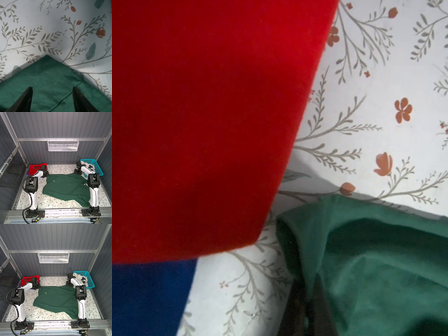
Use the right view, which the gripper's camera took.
**Question:** Does the point at (200, 232) or the point at (296, 169) sit farther from the camera? Answer in JSON.
**Answer:** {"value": "point at (296, 169)"}

**Question:** Does the point at (390, 61) or the point at (117, 304) sit farther from the camera? Answer in JSON.
**Answer:** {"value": "point at (390, 61)"}

**Question:** Does the point at (274, 316) or the point at (117, 315) sit farther from the camera? Answer in JSON.
**Answer:** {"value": "point at (274, 316)"}

